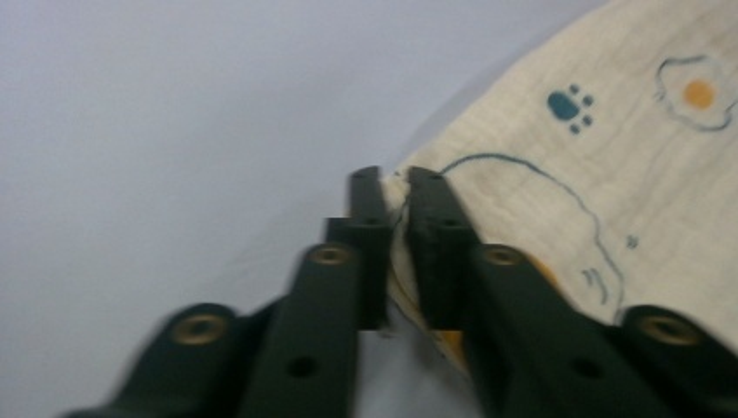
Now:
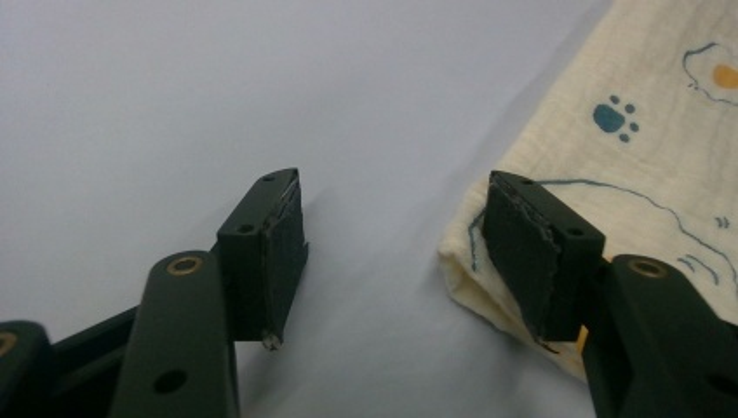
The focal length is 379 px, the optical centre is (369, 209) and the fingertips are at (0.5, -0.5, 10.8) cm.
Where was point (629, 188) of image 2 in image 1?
[565, 184]
